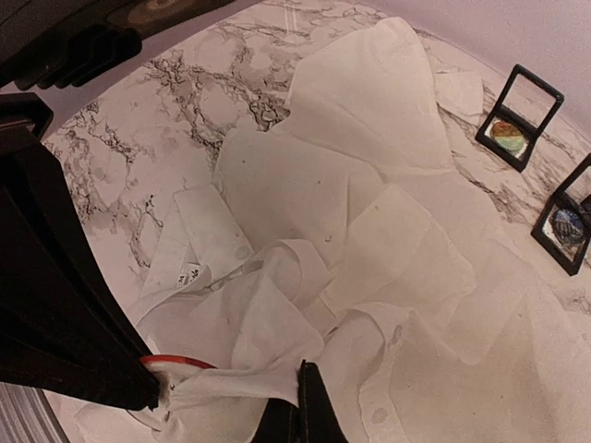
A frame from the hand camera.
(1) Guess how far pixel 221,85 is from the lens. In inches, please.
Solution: 15.2
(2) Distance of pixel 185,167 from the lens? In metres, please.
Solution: 0.326
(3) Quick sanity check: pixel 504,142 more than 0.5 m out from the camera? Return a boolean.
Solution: false
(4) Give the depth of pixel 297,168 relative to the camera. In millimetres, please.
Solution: 269
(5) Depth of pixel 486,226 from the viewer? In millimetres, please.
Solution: 260
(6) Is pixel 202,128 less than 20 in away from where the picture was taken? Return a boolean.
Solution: true
